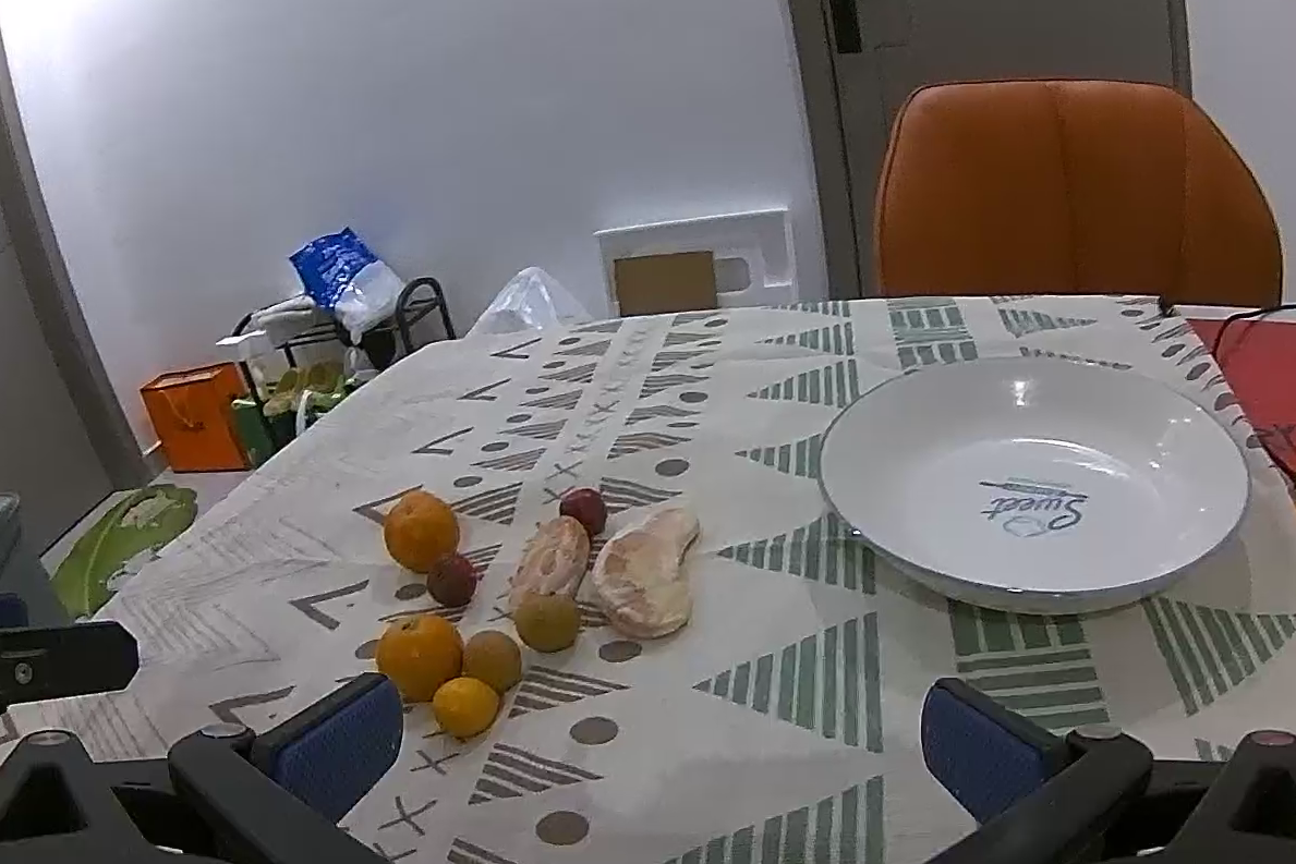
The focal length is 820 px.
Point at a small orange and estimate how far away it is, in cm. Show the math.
Pixel: (419, 531)
Endpoints: (394, 558), (447, 505)
Size in the image = √((447 - 394)² + (558 - 505)²) = 75 px
Physical size ≈ 4.0 cm
Depth = focal length · physical size / size in the image = 820 · 4.0 / 75 = 43.7 cm
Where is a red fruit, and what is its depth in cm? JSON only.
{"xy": [582, 507], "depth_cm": 41.8}
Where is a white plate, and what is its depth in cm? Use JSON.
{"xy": [1018, 482], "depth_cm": 37.9}
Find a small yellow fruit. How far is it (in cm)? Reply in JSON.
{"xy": [468, 703], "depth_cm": 30.6}
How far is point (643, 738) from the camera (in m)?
0.29
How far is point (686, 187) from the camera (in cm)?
178.9
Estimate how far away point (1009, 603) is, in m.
0.28
